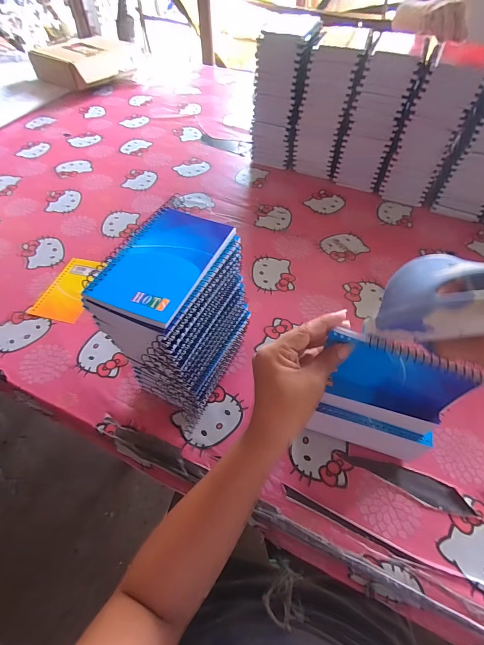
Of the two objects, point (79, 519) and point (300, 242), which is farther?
point (79, 519)

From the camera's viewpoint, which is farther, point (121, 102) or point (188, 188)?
point (121, 102)

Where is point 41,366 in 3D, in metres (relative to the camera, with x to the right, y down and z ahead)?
(-0.275, 0.060, 0.449)

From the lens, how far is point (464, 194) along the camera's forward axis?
0.631 m

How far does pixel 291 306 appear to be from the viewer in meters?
0.525

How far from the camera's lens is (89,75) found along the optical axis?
961mm

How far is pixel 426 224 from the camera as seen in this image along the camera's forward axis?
2.134 feet

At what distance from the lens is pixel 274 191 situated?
71.2cm

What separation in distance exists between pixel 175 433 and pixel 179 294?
8.25 inches

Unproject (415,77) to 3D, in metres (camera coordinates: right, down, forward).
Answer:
(0.295, -0.415, 0.554)

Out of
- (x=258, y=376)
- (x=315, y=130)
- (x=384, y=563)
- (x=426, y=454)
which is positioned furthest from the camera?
(x=315, y=130)

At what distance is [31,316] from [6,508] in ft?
3.442

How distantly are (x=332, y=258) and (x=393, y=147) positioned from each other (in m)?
0.260

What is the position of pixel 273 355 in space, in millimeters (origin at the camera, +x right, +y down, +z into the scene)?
(27, 28, 284)

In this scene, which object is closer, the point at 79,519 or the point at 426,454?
the point at 426,454

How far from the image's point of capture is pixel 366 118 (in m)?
0.619

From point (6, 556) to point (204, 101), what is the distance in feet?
5.407

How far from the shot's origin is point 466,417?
41.3 cm

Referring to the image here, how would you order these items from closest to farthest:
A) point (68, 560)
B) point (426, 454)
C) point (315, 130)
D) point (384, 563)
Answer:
point (384, 563) < point (426, 454) < point (315, 130) < point (68, 560)

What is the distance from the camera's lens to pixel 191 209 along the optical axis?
668 mm

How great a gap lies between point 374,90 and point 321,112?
9.9 cm

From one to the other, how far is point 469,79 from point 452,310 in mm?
559

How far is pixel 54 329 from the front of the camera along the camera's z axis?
1.616 feet
